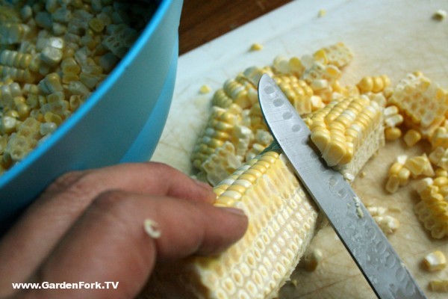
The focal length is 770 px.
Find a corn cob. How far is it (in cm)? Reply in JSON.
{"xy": [272, 211], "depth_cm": 38.3}
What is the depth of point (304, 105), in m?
0.469
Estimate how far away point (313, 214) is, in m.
0.404
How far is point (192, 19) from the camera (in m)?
0.554
